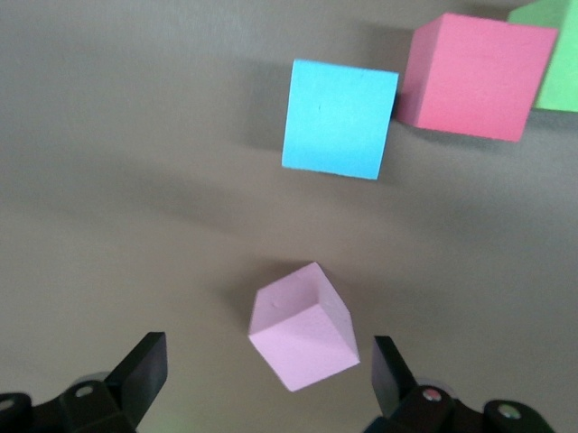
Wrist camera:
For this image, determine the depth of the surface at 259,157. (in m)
I'd estimate 0.271 metres.
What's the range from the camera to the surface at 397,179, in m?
Estimated at 0.272 metres.
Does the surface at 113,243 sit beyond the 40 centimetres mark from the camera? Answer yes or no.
No
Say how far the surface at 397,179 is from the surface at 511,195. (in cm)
That's roughly 9.0 centimetres.
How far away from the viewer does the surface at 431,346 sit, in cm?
Roughly 32.3 centimetres.
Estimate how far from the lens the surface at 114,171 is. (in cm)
The depth is 28.1 centimetres.
